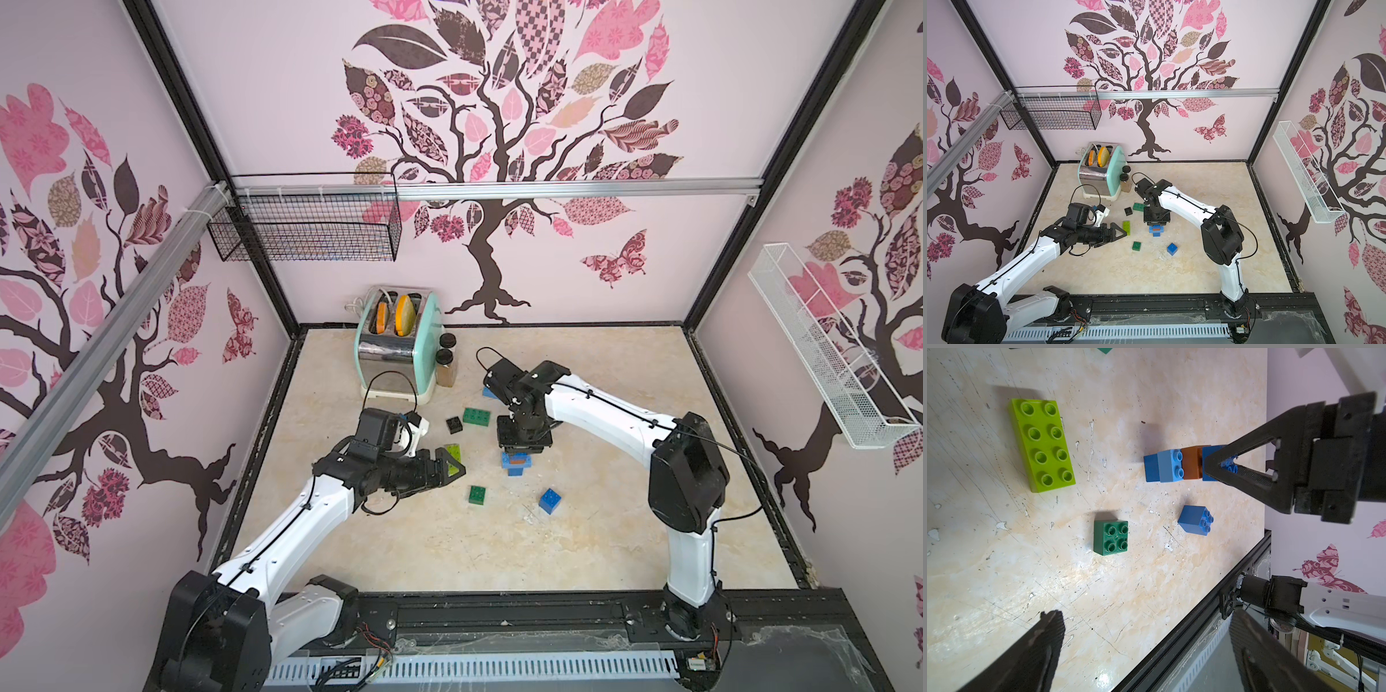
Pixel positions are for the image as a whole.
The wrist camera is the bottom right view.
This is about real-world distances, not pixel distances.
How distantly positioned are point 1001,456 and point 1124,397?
14.1 cm

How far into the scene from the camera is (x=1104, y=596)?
0.22m

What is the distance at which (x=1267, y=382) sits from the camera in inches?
24.55

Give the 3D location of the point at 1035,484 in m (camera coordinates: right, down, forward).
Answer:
(-0.092, -0.025, 0.141)

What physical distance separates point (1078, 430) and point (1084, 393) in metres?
0.04

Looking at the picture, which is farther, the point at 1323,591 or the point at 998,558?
the point at 1323,591

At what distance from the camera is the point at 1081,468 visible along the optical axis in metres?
0.18

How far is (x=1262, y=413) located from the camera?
57.4 centimetres

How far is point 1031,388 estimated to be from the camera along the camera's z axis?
147 mm

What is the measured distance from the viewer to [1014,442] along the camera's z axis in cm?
14.2

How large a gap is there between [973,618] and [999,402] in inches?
5.93

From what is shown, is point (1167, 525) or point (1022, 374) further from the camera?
point (1167, 525)

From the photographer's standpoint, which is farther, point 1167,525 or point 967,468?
point 1167,525

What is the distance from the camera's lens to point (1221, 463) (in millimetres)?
183

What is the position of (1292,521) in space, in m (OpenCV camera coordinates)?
(0.467, 0.003, 0.696)

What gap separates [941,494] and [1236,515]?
1.648 ft

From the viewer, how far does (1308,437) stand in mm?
128
